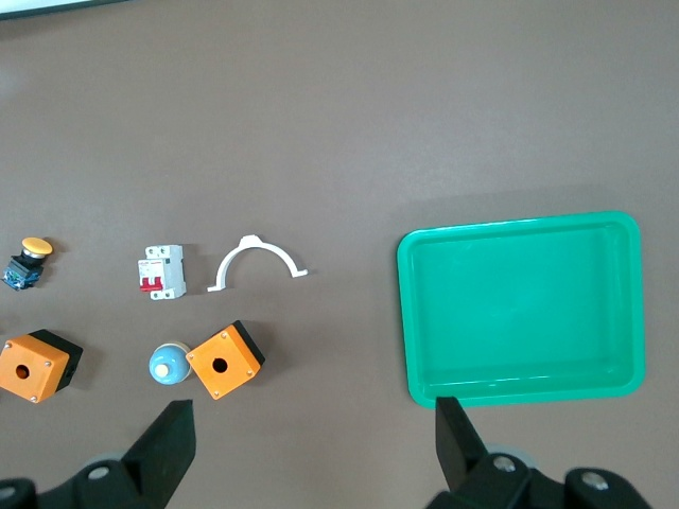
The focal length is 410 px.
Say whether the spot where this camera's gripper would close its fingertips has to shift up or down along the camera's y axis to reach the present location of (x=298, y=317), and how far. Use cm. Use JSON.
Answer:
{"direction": "down", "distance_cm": 3.4}

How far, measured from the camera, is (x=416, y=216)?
60.2cm

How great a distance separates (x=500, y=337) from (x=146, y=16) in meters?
0.707

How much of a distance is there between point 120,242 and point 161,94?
0.234m

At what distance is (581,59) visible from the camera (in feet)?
1.858

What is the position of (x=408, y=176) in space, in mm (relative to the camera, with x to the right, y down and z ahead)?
(97, -116, 597)

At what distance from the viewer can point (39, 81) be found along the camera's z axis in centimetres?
62.0

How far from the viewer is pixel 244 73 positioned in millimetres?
598

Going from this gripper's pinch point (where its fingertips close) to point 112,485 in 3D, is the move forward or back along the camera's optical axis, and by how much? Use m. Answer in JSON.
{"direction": "back", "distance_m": 0.065}

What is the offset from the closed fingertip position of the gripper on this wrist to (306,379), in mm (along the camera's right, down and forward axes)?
(-45, 131, 473)

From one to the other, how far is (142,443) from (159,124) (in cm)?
59.7

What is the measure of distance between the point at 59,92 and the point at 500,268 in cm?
71.4

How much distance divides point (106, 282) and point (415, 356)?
0.491 m

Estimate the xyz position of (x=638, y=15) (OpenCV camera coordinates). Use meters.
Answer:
(0.404, -0.329, 0.557)

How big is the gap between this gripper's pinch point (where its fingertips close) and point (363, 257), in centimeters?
45.5

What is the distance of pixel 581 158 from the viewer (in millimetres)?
579

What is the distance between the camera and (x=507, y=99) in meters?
0.578

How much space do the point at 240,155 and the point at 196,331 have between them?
0.280 m

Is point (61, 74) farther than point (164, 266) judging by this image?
Yes

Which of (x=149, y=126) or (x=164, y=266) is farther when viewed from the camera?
(x=149, y=126)

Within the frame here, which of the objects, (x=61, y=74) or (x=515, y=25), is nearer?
(x=515, y=25)

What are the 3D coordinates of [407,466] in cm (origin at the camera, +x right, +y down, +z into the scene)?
(10.3, 32.9, 64.0)

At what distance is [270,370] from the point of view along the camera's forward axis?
25.17 inches

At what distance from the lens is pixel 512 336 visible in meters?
0.608

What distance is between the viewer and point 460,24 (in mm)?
572
